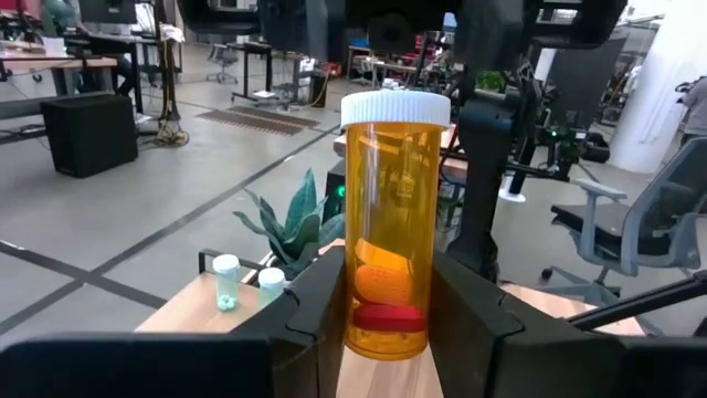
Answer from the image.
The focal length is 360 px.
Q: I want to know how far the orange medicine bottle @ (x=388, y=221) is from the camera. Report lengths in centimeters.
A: 9
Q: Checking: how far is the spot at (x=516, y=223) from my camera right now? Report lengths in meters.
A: 3.04
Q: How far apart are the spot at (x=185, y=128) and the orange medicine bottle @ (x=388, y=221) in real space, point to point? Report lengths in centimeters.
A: 479
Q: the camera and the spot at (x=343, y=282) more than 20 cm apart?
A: no
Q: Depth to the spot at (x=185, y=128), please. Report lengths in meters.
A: 4.31
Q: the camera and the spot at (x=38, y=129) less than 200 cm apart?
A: no
